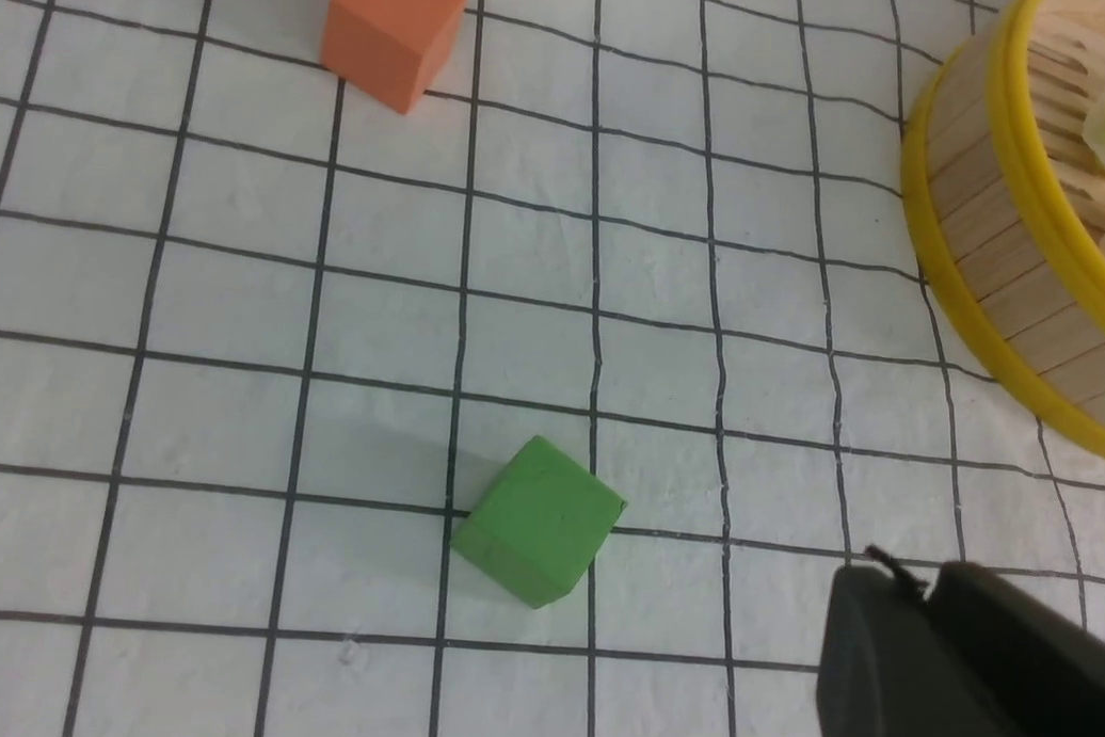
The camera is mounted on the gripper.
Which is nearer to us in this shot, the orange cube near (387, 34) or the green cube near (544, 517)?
The green cube sits closer.
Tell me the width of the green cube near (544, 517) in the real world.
3.6 cm or so.
